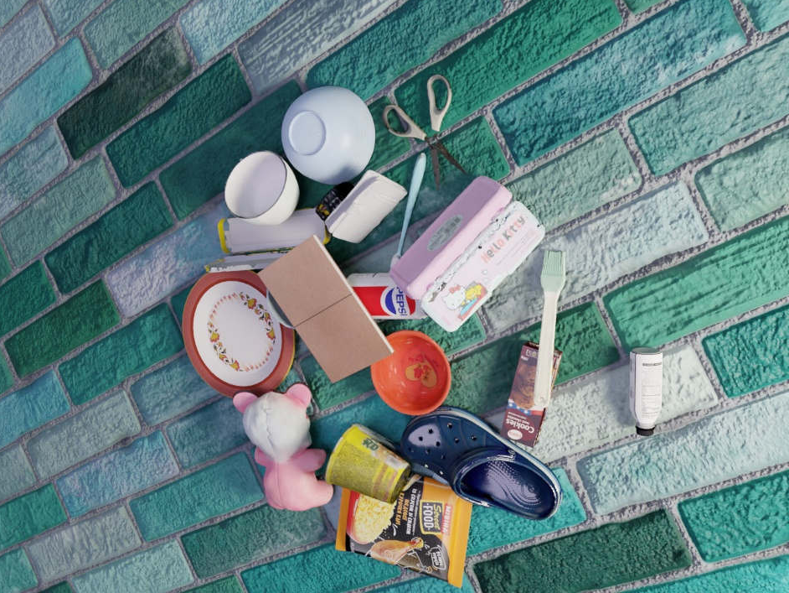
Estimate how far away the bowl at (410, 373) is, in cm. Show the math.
Endpoints: (412, 330), (412, 416)
Real size ≈ 12.9 cm
Size in pixels = 416 − 330 = 86 px
Focal length ≈ 770 px
Depth = focal length × real size ÷ size in pixels = 770 × 12.9 ÷ 86 = 115.5 cm
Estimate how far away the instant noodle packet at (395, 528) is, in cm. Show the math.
Endpoints: (336, 532), (468, 532)
Real size ≈ 21.0 cm
Size in pixels = 468 − 336 = 132 px
Depth = focal length × real size ÷ size in pixels = 770 × 21.0 ÷ 132 = 122.5 cm
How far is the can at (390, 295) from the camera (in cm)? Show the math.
Endpoints: (347, 277), (426, 316)
Real size ≈ 13.2 cm
Size in pixels = √((426 − 347)² + (316 − 277)²) = 88 px
Depth = focal length × real size ÷ size in pixels = 770 × 13.2 ÷ 88 = 115.5 cm
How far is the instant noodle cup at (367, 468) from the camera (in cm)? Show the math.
Endpoints: (332, 451), (408, 480)
Real size ≈ 12.5 cm
Size in pixels = √((408 − 332)² + (480 − 451)²) = 81 px
Depth = focal length × real size ÷ size in pixels = 770 × 12.5 ÷ 81 = 118.8 cm
